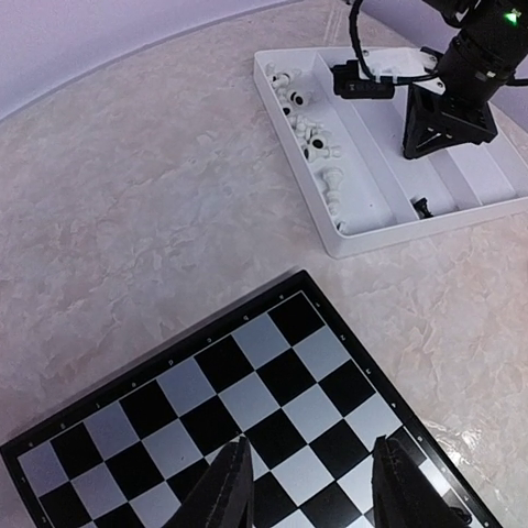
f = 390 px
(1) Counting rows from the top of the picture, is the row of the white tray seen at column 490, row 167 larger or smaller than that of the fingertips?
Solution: Smaller.
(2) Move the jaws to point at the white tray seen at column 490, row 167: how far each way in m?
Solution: Right 0.225 m, up 0.004 m.
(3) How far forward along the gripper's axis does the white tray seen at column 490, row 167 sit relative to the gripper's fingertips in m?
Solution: 0.377 m.
